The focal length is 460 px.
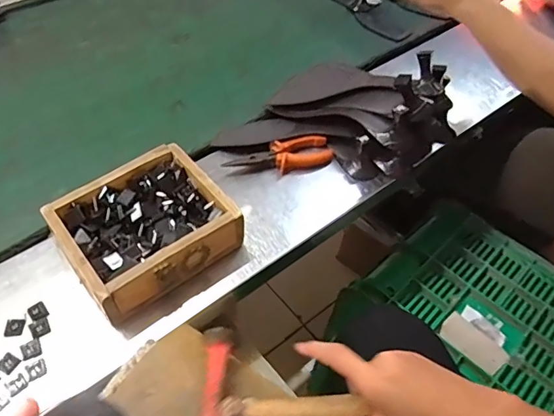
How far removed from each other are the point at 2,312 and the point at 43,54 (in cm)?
55.2

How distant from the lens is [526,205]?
95.1 centimetres

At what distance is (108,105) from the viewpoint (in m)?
0.757

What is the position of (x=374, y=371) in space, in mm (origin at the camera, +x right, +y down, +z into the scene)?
(78, 131, 376)

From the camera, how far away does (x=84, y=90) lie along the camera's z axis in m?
0.777

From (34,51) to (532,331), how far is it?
3.316 feet

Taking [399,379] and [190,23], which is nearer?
[399,379]

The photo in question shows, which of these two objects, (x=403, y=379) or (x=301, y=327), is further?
(x=301, y=327)

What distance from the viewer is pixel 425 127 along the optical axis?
66.1 centimetres

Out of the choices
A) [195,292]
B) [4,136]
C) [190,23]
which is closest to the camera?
[195,292]

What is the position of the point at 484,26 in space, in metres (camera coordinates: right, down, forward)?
(0.316, -0.278, 0.726)

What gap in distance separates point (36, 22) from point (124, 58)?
10.00 inches

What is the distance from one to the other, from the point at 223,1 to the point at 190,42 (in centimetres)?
18.9

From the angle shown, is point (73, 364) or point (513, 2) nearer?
point (73, 364)

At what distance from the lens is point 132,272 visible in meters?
0.467

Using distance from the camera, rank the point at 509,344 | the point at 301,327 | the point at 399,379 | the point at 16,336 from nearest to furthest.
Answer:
the point at 399,379, the point at 16,336, the point at 509,344, the point at 301,327

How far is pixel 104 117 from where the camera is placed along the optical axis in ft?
2.428

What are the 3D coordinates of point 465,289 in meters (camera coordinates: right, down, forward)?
(0.327, 0.141, 0.822)

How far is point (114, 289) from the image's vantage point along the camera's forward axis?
1.493ft

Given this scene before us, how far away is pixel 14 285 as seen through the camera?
0.516 metres

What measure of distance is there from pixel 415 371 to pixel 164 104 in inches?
22.68

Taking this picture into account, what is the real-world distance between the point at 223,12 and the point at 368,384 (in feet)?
2.725

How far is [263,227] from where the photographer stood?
59.1 cm
